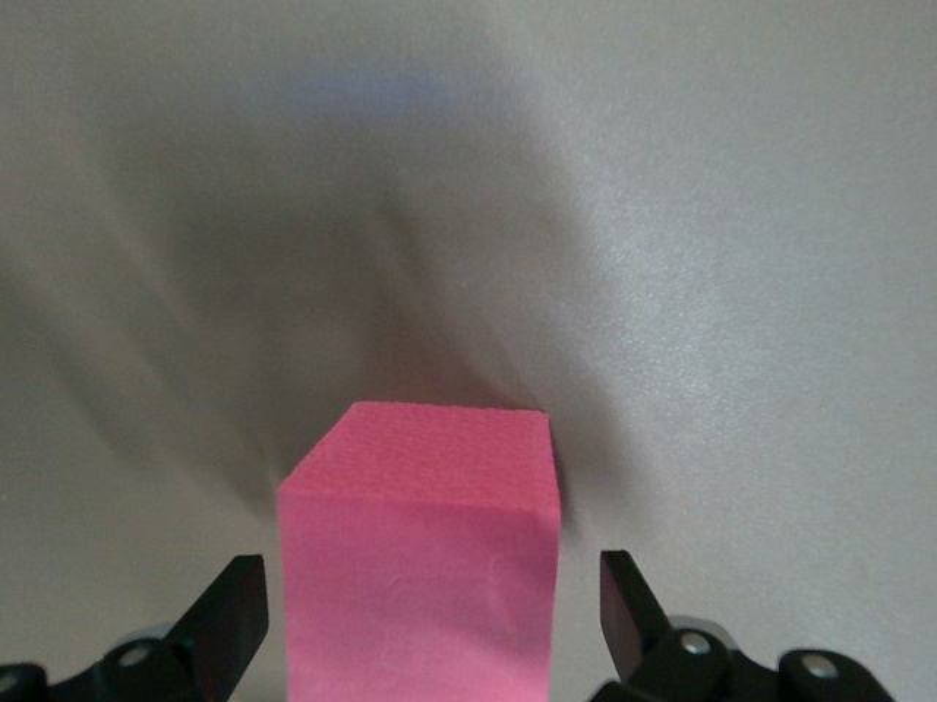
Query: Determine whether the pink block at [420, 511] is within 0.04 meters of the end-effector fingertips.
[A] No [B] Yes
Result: [A]
